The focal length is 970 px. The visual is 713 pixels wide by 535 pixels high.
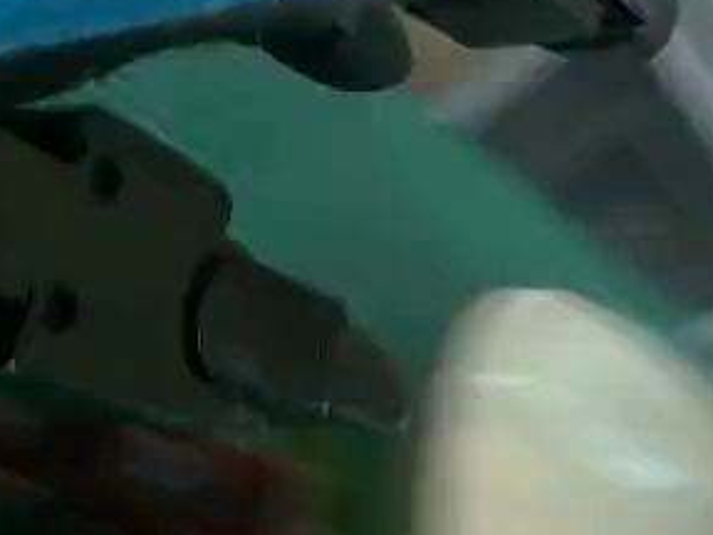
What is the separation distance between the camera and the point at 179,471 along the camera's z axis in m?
0.237

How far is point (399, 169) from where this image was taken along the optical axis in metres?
0.467

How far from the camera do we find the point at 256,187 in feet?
1.246

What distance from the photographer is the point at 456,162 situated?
0.515 m

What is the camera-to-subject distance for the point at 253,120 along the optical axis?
0.399 metres

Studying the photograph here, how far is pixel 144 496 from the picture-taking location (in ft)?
0.760

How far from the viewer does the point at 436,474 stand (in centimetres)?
29.9

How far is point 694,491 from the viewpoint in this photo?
439mm

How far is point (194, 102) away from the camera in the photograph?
0.376 m

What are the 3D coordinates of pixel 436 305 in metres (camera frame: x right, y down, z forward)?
(0.036, 0.016, 0.431)
